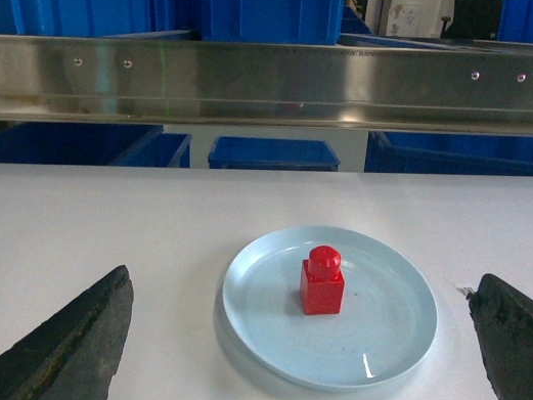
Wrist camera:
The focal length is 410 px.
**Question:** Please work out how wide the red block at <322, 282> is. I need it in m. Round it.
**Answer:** 0.04

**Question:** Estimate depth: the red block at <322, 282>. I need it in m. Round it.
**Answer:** 0.34

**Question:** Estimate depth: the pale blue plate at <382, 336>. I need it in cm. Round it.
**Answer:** 34

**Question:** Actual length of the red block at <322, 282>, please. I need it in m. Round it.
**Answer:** 0.06

